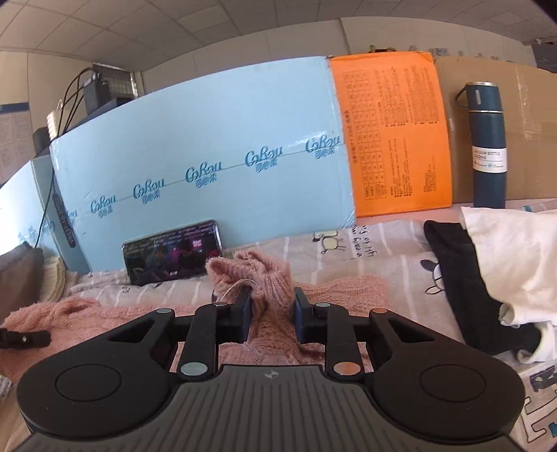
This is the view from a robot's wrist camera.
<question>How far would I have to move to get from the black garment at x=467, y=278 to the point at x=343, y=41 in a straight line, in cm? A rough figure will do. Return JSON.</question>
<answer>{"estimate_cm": 414}</answer>
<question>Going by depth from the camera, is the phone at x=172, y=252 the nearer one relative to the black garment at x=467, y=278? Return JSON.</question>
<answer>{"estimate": false}</answer>
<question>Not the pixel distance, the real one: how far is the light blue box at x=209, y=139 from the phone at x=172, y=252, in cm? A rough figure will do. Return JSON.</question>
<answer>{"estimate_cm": 17}</answer>
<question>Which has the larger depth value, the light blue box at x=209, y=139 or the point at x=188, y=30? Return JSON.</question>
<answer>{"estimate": "point at x=188, y=30"}</answer>
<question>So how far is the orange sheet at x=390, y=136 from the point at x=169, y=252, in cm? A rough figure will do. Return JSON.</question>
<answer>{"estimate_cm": 40}</answer>
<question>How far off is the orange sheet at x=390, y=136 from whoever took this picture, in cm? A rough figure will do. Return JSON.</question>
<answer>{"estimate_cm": 38}</answer>
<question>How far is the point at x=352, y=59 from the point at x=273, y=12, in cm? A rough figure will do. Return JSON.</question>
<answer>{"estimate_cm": 340}</answer>
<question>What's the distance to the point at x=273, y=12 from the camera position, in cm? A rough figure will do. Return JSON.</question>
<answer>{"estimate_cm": 251}</answer>
